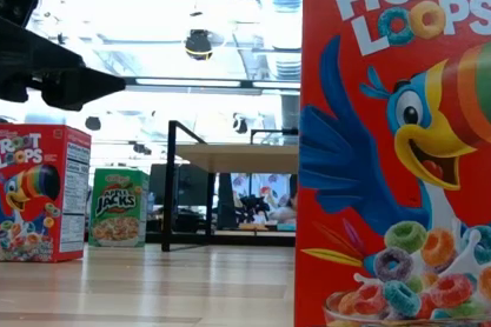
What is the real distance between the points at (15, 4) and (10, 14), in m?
0.012
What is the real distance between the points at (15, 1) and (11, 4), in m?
0.006
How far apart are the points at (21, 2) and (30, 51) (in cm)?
10.5
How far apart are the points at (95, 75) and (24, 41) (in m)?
0.094
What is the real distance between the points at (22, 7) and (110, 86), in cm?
10.5
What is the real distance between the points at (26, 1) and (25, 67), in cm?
11.8
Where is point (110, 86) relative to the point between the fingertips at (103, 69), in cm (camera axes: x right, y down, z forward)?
-1.2, 0.5, 3.8
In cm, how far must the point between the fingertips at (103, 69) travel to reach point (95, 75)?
4.9
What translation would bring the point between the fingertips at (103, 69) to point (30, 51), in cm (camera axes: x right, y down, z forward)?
-3.3, 0.1, -5.2
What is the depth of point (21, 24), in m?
0.385
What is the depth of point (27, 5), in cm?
38.3
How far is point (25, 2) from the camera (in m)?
0.380
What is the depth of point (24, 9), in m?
0.382
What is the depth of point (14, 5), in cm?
37.0
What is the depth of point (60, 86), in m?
0.416
